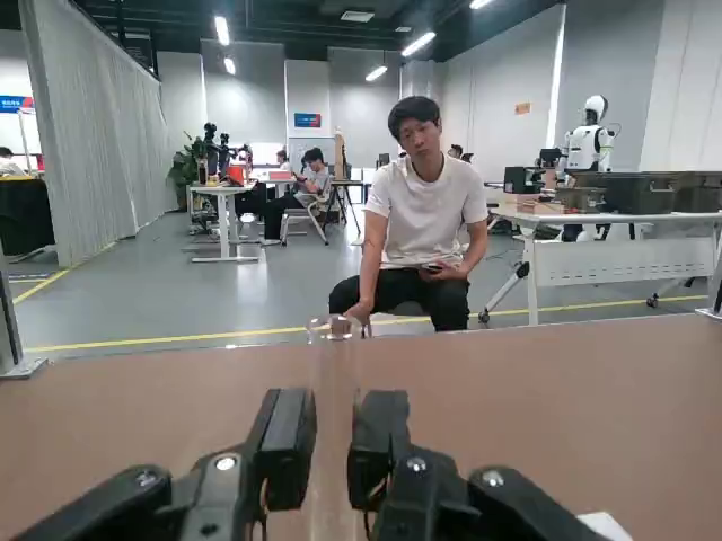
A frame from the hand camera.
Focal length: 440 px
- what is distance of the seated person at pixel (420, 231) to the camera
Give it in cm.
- 161.2 cm from the camera.
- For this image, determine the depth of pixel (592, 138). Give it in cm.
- Pixel (592, 138) sits about 351.5 cm away.
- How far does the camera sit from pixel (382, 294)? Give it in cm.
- 169.9 cm or so.
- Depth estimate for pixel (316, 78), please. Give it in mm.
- 6443 mm or so.
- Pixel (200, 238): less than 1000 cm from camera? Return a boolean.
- true
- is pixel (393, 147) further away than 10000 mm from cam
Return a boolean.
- false
